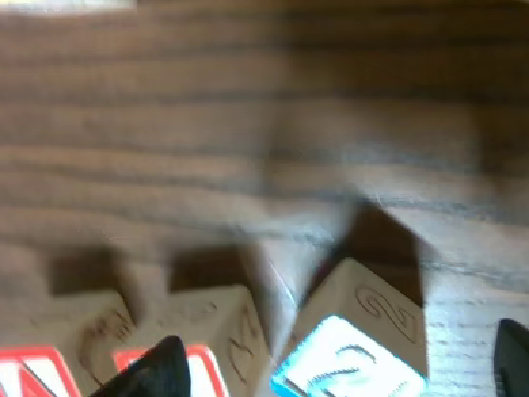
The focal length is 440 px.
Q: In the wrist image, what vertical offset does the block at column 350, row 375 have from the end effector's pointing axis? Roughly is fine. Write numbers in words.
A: Down by eleven millimetres.
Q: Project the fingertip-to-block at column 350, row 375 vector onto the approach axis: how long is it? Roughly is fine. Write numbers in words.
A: Eight millimetres.
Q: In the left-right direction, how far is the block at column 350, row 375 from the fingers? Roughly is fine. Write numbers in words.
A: Right by five millimetres.
